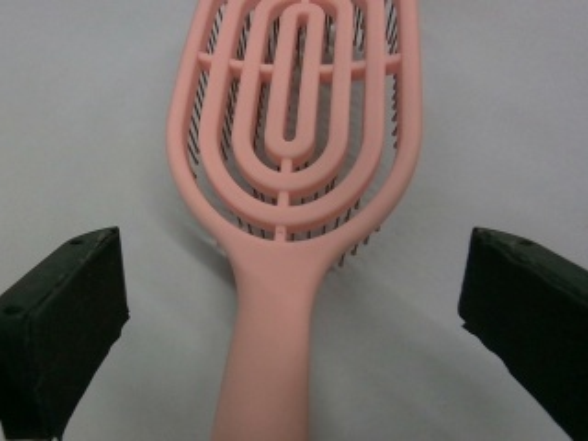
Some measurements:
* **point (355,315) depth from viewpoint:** 12.9 centimetres.
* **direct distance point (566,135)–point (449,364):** 10.3 centimetres.
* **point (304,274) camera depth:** 10.6 centimetres.
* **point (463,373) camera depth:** 12.5 centimetres.
